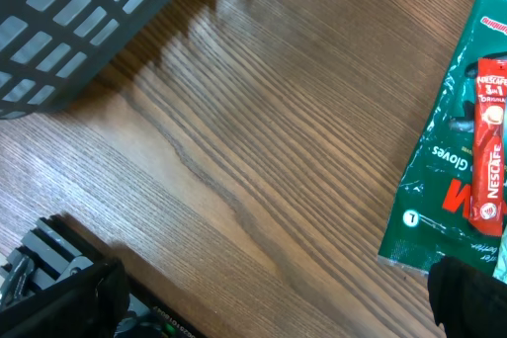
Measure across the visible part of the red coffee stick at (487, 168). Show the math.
True size ≈ 15.3 cm
Edges: (485, 233), (493, 60)
Size in pixels = √((493 - 485)² + (233 - 60)²) = 173 px
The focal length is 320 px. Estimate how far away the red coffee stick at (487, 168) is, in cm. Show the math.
Depth = focal length · true size / size in pixels = 320 · 15.3 / 173 = 28.3 cm
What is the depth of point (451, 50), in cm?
30.4
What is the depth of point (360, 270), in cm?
29.6
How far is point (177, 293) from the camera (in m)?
0.294
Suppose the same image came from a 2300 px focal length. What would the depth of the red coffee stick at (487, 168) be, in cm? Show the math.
Depth = focal length · true size / size in pixels = 2300 · 15.3 / 173 = 203.4 cm
